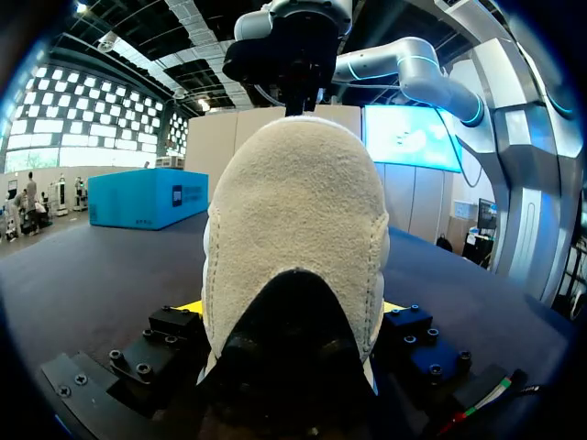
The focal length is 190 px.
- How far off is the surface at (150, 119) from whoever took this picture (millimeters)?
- 4129 millimeters
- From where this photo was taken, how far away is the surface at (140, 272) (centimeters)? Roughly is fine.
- 18 centimeters
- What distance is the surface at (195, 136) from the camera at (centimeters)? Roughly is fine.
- 231 centimeters
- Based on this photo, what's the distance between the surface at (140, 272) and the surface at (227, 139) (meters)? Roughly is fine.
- 2.53 meters
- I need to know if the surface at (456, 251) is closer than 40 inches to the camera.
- no
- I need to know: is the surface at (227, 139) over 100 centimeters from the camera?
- yes
